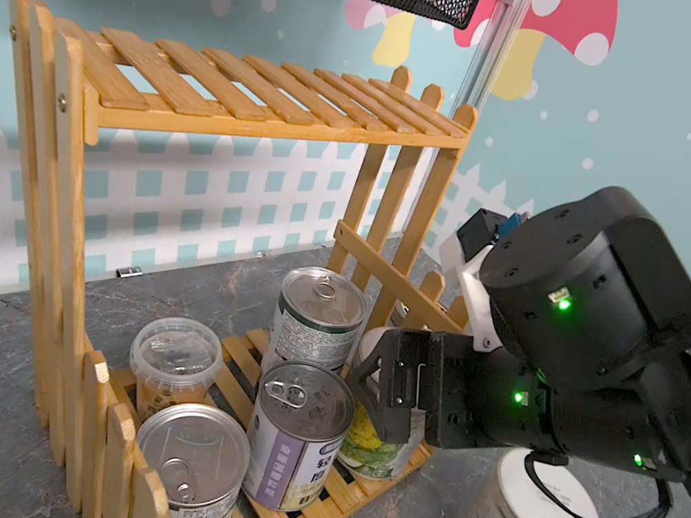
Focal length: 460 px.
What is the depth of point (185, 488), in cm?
28.6
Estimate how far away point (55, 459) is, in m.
0.354
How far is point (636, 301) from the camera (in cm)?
17.5
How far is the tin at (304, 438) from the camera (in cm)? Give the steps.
Real size: about 6.4 cm
Edge pixels: (249, 425), (338, 447)
Size in pixels = sqrt((338 - 249)^2 + (447 - 425)^2) = 92 px
Depth = focal length * real size / size in pixels = 460 * 6.4 / 92 = 32.0 cm
